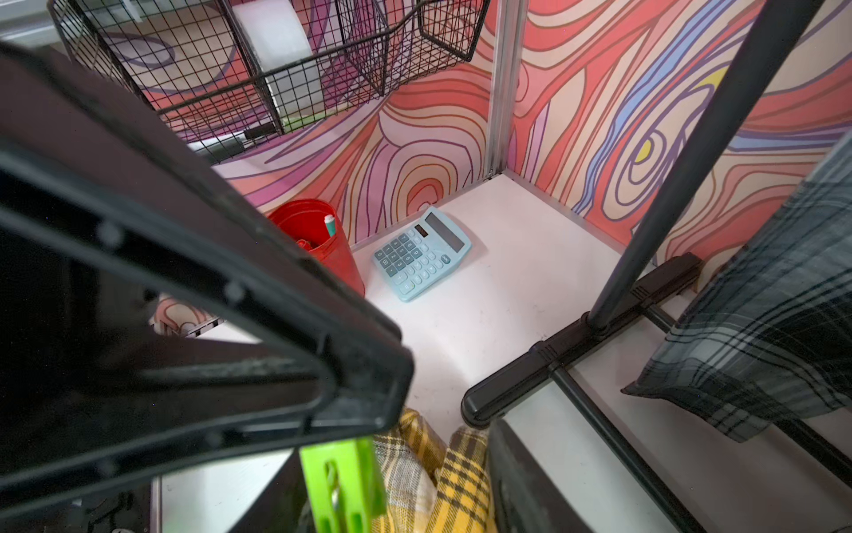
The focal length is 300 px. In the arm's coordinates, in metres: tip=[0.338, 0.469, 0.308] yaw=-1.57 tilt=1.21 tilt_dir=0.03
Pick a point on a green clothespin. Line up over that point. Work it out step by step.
Green clothespin: pixel (343, 484)
Where the gripper would land: (427, 438)
Gap right in the image ~ -0.016 m
Gap up in the image ~ -0.017 m
Image right, in the arm's axes = (cos(yaw), sin(yaw)) = (cos(-1.57), sin(-1.57)) = (0.001, -1.000)
Image up, in the arm's axes = (-sin(yaw), cos(yaw)) = (1.000, 0.001)
Move = gap right * image right + gap up * image up = -0.016 * (0.001, -1.000) + (-0.017) * (1.000, 0.001) = (-0.017, 0.016) m
Goal = tip + move = (0.338, 0.469) + (-0.017, 0.016) = (0.321, 0.485) m
Distance to move = sqrt((-0.017)**2 + 0.016**2) = 0.023 m
Lined up before the move (within 0.02 m)? 0.023 >= 0.02, so no
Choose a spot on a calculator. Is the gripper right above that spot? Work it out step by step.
Calculator: pixel (422, 253)
Where the gripper would land: (427, 438)
Gap right in the image ~ -0.012 m
Gap up in the image ~ 0.336 m
Image right, in the arm's axes = (cos(yaw), sin(yaw)) = (cos(-1.57), sin(-1.57)) = (0.001, -1.000)
Image up, in the arm's axes = (-sin(yaw), cos(yaw)) = (1.000, 0.001)
Move = gap right * image right + gap up * image up = -0.012 * (0.001, -1.000) + 0.336 * (1.000, 0.001) = (0.336, 0.012) m
Goal = tip + move = (0.338, 0.469) + (0.336, 0.012) = (0.674, 0.481) m
Distance to move = sqrt(0.336**2 + 0.012**2) = 0.336 m
Lined up (within 0.02 m)? 0.336 >= 0.02, so no
